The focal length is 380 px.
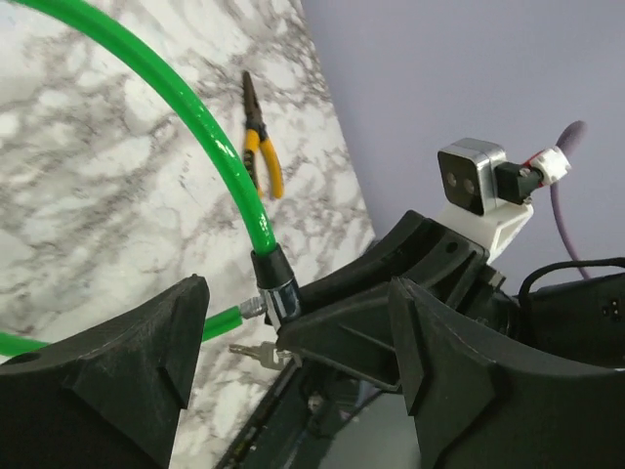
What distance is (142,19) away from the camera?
35.9 cm

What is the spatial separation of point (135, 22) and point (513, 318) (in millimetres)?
404

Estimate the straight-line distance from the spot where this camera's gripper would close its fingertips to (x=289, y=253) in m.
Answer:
0.367

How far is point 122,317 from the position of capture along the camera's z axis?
0.335ft

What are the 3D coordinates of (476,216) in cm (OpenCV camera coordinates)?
(10.1, -1.4, 24.1)

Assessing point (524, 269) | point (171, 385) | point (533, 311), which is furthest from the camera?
point (524, 269)

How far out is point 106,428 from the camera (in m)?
0.079

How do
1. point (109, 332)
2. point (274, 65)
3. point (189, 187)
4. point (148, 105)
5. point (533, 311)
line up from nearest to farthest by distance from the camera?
1. point (109, 332)
2. point (533, 311)
3. point (148, 105)
4. point (189, 187)
5. point (274, 65)

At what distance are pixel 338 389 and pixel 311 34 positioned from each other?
1.888ft

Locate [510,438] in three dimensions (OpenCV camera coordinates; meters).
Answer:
(0.032, 0.033, 0.062)

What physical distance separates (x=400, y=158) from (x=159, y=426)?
0.661 metres

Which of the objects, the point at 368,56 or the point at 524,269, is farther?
the point at 524,269

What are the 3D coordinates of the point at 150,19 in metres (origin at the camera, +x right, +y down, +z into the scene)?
(-0.160, -0.214, 0.367)

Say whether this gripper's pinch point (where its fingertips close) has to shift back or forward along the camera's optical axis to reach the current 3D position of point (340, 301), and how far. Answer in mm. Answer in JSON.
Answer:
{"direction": "forward", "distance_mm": 74}

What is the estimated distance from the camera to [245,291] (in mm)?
432

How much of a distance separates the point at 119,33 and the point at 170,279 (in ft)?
0.784

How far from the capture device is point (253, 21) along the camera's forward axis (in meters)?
0.512

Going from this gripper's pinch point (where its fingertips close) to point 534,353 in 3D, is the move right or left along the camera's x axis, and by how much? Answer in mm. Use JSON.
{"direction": "right", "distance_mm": 52}

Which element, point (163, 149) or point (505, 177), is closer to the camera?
point (505, 177)

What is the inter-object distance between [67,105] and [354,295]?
26.2 centimetres

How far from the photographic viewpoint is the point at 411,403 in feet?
0.407

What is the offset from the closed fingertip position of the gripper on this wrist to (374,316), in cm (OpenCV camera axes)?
(4.0, 2.5, 6.9)

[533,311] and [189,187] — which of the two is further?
[189,187]

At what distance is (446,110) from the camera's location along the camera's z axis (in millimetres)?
633

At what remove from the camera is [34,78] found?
0.896 ft

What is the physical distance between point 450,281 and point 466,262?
0.55 inches

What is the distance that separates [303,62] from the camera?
614 millimetres
